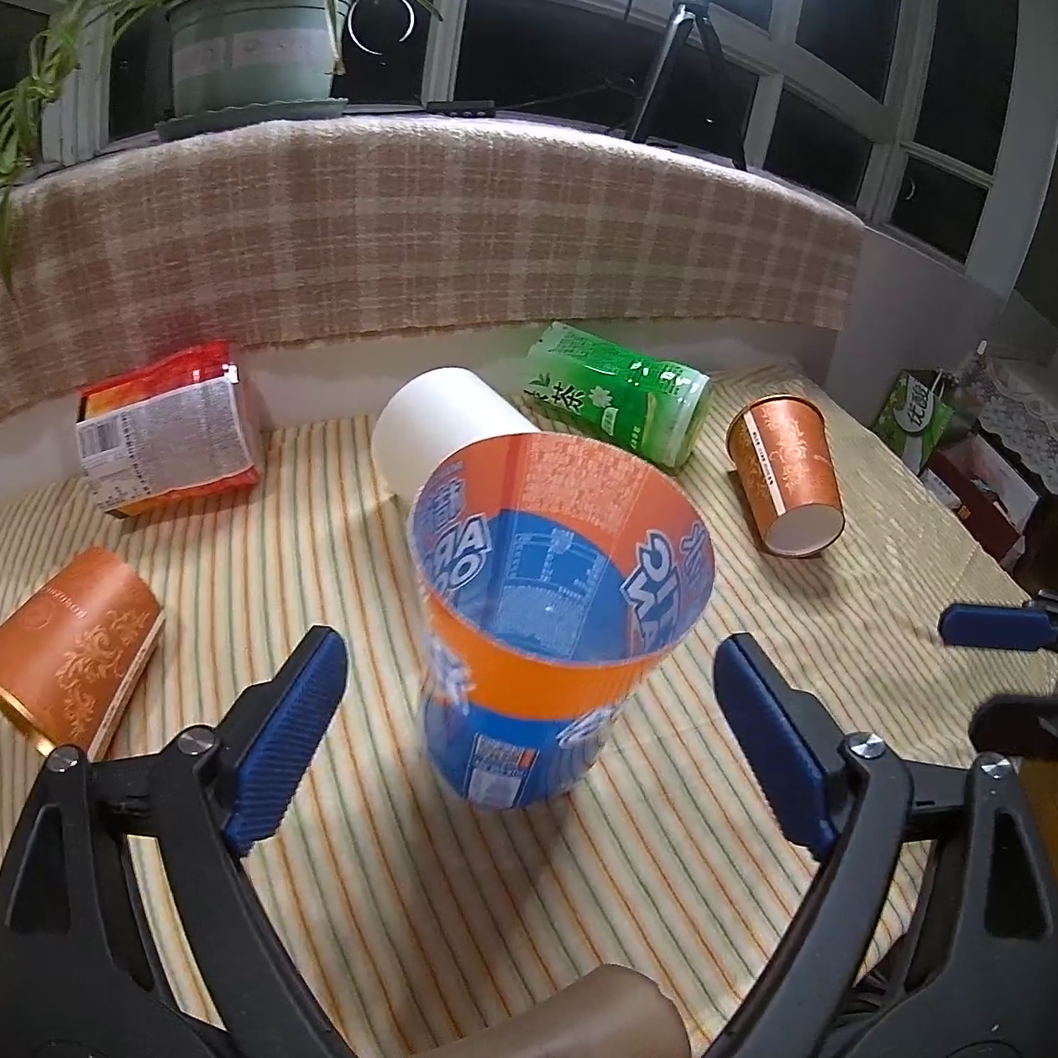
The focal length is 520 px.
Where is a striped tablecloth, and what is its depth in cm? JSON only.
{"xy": [373, 874], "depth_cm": 14.4}
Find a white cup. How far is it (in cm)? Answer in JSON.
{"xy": [440, 429], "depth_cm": 22.5}
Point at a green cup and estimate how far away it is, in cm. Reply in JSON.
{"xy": [625, 395], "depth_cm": 31.1}
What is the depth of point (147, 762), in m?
0.063
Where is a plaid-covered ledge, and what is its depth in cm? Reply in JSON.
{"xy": [356, 244], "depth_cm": 25.3}
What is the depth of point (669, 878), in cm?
15.6
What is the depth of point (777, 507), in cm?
27.1
